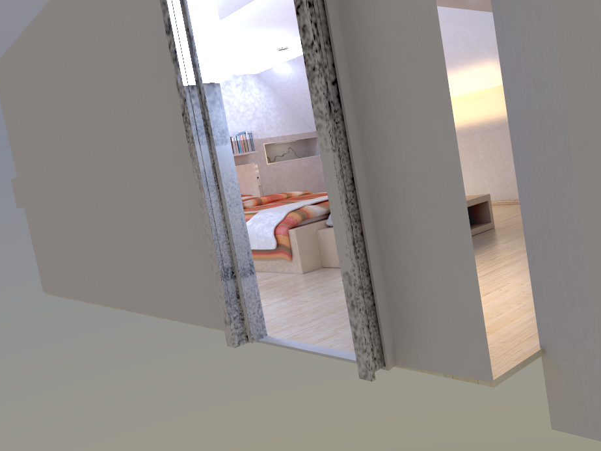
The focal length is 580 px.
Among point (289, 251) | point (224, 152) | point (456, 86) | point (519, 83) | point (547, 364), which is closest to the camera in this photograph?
point (519, 83)

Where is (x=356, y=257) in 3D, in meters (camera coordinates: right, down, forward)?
(0.22, 0.12, 2.21)

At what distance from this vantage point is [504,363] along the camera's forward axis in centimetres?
209

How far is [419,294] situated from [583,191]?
670 mm

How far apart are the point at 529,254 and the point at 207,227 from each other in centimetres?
151

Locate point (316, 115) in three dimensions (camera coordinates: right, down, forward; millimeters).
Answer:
(58, -400, 2098)

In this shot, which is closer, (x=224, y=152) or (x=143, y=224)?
(x=224, y=152)

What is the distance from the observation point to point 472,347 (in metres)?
1.99

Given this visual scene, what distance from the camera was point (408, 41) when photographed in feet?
6.35

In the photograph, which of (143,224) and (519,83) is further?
(143,224)

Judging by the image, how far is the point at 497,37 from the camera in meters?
2.07

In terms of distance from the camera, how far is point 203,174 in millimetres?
2827

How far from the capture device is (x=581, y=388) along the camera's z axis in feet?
6.85

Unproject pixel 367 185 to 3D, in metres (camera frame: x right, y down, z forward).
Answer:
(0.26, -0.15, 2.21)

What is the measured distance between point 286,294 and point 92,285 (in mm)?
1952

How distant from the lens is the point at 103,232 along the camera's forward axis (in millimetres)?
4463

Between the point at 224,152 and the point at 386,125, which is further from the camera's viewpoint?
the point at 224,152

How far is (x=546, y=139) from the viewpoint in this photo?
2.00m

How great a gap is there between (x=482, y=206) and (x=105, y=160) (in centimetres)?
317

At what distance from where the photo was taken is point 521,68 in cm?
202

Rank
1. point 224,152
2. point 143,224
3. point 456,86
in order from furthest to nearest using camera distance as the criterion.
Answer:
point 456,86 → point 143,224 → point 224,152

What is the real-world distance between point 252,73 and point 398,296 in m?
6.33

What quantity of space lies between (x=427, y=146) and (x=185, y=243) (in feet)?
6.28
